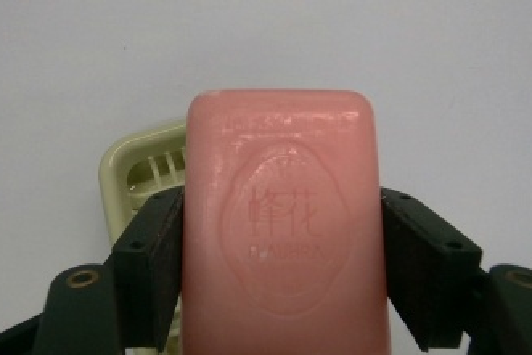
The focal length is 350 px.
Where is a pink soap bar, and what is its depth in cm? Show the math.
Location: (285, 299)
Endpoints: (185, 236), (381, 236)
Apparent size = 381 - 185 = 196 px
Actual size ~ 4.9 cm
Depth = focal length * actual size / apparent size = 350 * 4.9 / 196 = 8.8 cm
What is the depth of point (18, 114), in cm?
21.4
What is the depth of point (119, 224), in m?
0.16
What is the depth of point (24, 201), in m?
0.19
